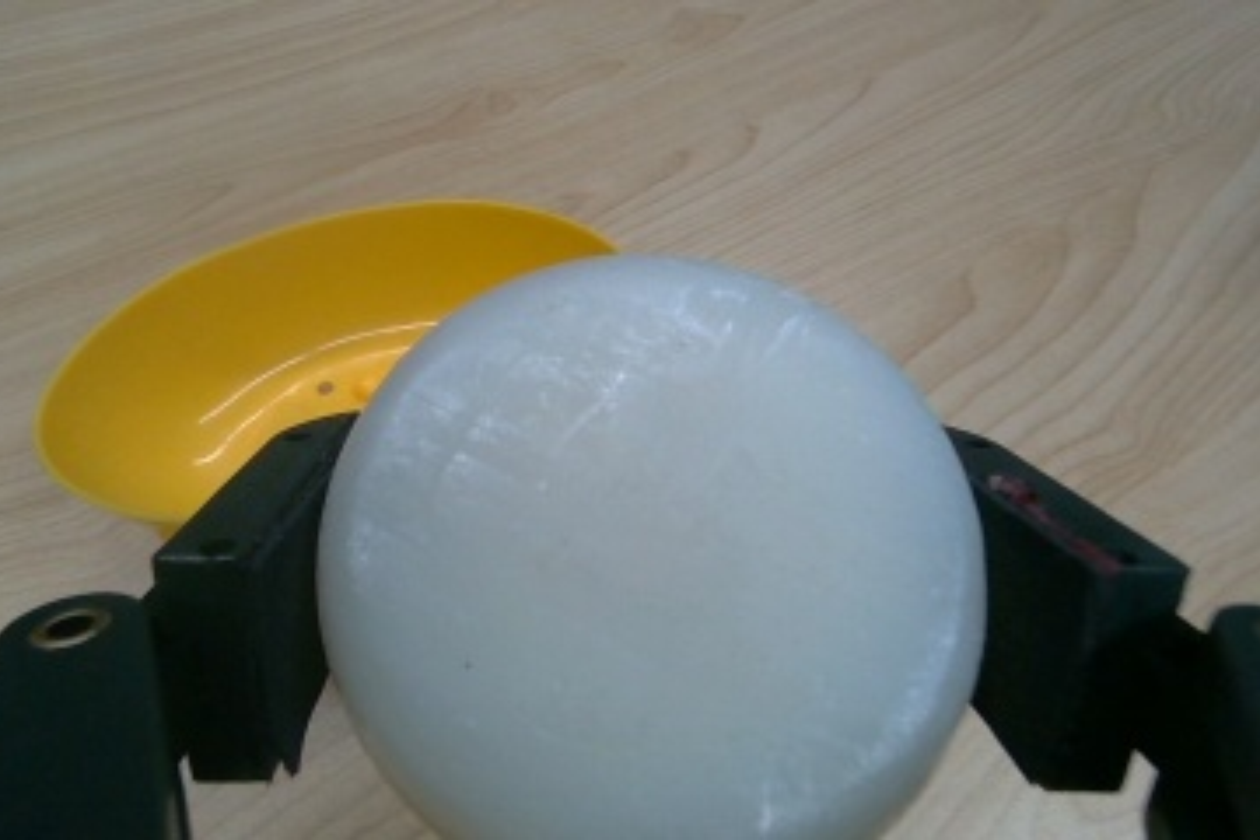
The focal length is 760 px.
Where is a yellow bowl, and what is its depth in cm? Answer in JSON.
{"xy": [253, 348], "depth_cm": 18.1}
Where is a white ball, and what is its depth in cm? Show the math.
Position in the image: (649, 568)
Opposite edges: (323, 547), (978, 547)
Span in pixels = 978 - 323 = 655 px
True span ≈ 6.3 cm
Distance from the camera = focal length · true span / span in pixels = 760 · 6.3 / 655 = 7.3 cm
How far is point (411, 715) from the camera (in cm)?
6.7
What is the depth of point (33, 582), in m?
0.185
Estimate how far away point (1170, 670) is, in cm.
6.5
